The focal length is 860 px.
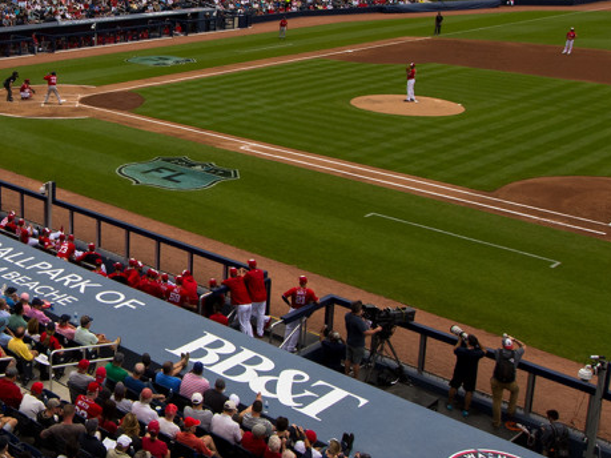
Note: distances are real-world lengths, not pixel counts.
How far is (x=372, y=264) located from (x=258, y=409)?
905 centimetres

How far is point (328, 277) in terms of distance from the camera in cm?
1774

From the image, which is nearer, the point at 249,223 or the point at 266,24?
the point at 249,223

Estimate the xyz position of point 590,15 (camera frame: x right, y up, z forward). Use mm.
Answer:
(21392, 16099, 64912)

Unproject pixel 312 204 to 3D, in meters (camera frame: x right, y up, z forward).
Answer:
(0.16, 0.64, 21.90)

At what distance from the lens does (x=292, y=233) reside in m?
20.0

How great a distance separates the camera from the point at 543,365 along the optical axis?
48.1ft

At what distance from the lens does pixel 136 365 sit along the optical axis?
11612 mm

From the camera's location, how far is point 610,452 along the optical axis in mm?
11786

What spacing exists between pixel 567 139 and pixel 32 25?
28.9m

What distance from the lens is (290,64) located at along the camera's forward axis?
41582 millimetres

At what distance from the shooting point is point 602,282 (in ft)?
58.8

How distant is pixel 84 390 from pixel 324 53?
3691 centimetres

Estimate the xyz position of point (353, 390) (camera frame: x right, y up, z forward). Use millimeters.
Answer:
(619, -2108, 11716)

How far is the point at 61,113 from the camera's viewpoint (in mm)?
30551

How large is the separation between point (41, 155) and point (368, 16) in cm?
4186

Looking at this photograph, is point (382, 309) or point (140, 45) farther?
point (140, 45)

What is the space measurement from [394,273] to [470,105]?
55.3 ft

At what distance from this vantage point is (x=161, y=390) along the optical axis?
10998 millimetres

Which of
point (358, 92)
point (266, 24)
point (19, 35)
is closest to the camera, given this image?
point (358, 92)

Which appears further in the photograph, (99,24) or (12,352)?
(99,24)

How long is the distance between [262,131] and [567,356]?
15.8 meters

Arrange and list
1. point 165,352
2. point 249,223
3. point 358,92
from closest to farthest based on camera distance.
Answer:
1. point 165,352
2. point 249,223
3. point 358,92
